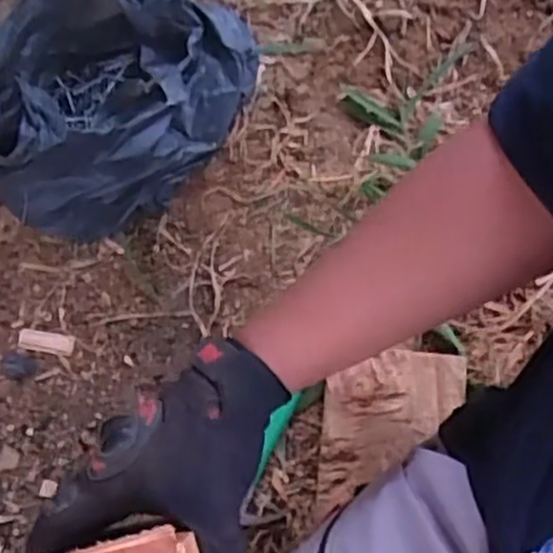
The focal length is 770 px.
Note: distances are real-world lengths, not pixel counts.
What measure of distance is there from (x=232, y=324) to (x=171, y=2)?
305 millimetres

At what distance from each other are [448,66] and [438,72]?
0.010 m

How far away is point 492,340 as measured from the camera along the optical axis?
65.9cm

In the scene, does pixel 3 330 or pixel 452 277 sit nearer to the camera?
pixel 452 277

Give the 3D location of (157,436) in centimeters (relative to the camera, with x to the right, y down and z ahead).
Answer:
(-7.0, 9.3, 44.9)

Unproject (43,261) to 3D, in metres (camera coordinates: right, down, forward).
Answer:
(-0.221, -0.014, 0.724)

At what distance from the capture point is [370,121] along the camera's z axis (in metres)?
0.740

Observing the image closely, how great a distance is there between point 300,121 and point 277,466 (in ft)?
1.059

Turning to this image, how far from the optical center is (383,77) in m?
0.743

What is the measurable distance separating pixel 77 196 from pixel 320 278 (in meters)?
0.330

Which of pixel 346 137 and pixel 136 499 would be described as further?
pixel 346 137

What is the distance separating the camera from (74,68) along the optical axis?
775mm

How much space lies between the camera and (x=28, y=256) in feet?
2.383

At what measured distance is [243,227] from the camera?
0.731 meters

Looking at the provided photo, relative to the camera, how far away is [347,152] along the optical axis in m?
0.738

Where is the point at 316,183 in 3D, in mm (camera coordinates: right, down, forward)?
(37, -89, 735)

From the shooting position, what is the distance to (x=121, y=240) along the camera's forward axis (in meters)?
0.733

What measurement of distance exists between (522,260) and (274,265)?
313 millimetres

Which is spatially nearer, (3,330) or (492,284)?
(492,284)

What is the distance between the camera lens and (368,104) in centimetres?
73.9

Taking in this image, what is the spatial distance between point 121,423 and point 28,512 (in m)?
0.258
